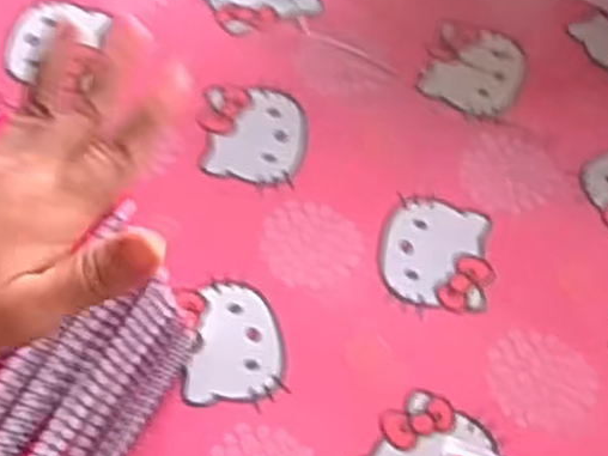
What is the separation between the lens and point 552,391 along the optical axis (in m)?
0.544

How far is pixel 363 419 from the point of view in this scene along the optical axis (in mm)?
543

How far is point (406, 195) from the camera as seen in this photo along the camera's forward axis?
0.626 meters

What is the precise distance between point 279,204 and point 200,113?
94mm

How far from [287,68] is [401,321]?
8.65 inches

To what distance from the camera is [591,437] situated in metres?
0.526

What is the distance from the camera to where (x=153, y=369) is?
52.2cm

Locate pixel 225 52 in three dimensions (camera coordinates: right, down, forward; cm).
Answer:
(-5.6, -12.7, 70.1)

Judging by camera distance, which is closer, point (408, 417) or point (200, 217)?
point (408, 417)

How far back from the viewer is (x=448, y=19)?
0.711 metres

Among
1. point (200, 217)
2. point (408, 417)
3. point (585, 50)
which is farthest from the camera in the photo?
point (585, 50)

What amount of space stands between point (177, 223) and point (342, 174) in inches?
4.53

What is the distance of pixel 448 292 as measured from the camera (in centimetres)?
58.5

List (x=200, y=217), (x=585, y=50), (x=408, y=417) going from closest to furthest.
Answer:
(x=408, y=417) → (x=200, y=217) → (x=585, y=50)

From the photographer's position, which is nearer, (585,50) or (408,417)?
(408,417)

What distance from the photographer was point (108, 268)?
350 millimetres

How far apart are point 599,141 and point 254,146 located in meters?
0.242

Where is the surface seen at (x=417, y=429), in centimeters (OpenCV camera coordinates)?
(6.7, 11.9, 53.6)

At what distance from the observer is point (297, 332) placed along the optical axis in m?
0.577

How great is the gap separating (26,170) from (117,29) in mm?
367

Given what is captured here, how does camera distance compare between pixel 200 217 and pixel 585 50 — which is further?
pixel 585 50

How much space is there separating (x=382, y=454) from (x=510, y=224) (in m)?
0.180

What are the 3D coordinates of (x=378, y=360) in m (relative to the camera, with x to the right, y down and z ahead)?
(0.046, 0.082, 0.563)
